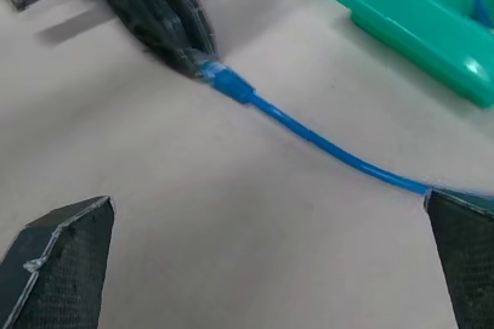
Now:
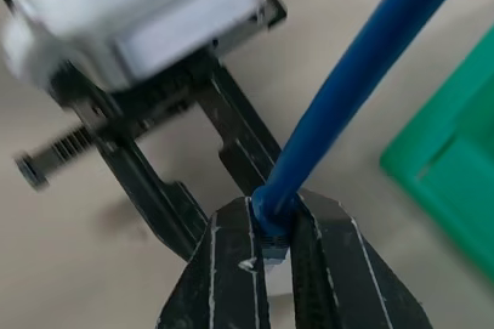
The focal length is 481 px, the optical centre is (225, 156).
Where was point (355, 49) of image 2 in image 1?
on the gripper
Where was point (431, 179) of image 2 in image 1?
[357, 1]
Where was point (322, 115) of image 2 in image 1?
on the gripper
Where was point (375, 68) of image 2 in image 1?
on the gripper
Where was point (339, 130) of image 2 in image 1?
on the gripper
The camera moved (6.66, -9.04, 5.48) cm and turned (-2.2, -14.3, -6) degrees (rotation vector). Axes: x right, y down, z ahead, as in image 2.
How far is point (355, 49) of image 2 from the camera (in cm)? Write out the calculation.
Match in image 1: it moves with the camera, so can't triangulate
Estimated depth: about 6.3 cm
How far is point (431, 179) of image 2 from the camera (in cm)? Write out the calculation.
Match in image 1: (357, 1)
Lens distortion: small
Corrected for the turn = (357, 1) rotated by (2.2, 14.3, 6) degrees = (521, -16)
Parallax in y = -16 - 179 = -195 px
Pixels from centre = -16 - 156 = -172 px
Depth = (focal length * move down - pixels from centre * move ahead) / parallax = (481 * (-9.04) - (-172) * 5.48) / (-195) = (-4348.24 - (-942.56)) / (-195) = -3405.68 / (-195) = 17.5 cm
